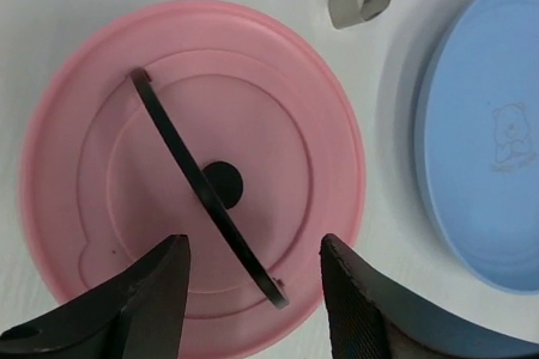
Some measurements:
Question: Relative to my gripper, is the blue plate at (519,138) on the left or the right?
Answer: right

Question: Quick check: fingertips to the pink disc, along the approach axis, how far? (Unit: centimeters)
Answer: ~4.1 cm

Question: Check whether the end effector's approach axis comes within 1.3 cm of the pink disc.
Answer: no

Question: Along the gripper's pointing direction, would the blue plate lie beyond a 30 cm advance?
Answer: no

